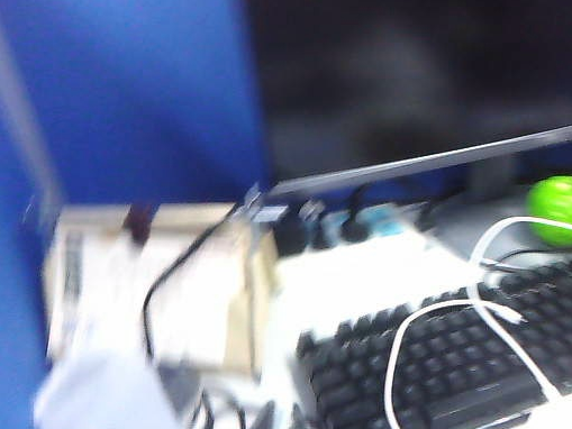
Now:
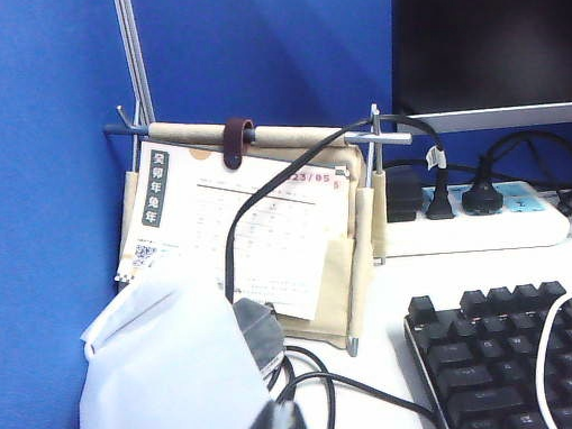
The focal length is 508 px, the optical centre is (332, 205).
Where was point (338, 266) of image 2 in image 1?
[240, 317]
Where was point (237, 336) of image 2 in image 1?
[162, 398]
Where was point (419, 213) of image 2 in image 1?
[308, 245]
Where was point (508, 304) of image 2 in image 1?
[370, 329]
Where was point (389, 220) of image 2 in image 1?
[282, 254]
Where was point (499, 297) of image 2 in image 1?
[364, 324]
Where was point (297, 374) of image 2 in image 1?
[213, 411]
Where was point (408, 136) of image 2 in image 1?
[283, 208]
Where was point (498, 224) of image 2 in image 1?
[369, 249]
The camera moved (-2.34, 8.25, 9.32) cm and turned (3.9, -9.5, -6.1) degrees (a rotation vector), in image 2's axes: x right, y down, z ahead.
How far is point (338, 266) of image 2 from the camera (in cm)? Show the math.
Match in image 1: (240, 317)
Lens distortion: small
With the camera's turn undone = (240, 317) rotated by (-3.9, 9.5, 6.1) degrees = (311, 345)
Shift in y = 345 − 266 = 79 px
Pixels from centre = 345 − 205 = 140 px
Depth = (focal length × move down − pixels from centre × move ahead) / shift = (508 × 8.25 − 140 × 9.32) / 79 = (4191 − 1304.8) / 79 = 2886.2 / 79 = 36.5 cm
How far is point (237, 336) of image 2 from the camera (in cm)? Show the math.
Match in image 1: (162, 398)
Lens distortion: small
With the camera's turn undone = (162, 398) rotated by (-3.9, 9.5, 6.1) degrees = (227, 414)
Shift in y = 414 − 336 = 78 px
Pixels from centre = 414 − 205 = 209 px
Depth = (focal length × move down − pixels from centre × move ahead) / shift = (508 × 8.25 − 209 × 9.32) / 78 = (4191 − 1947.88) / 78 = 2243.12 / 78 = 28.8 cm
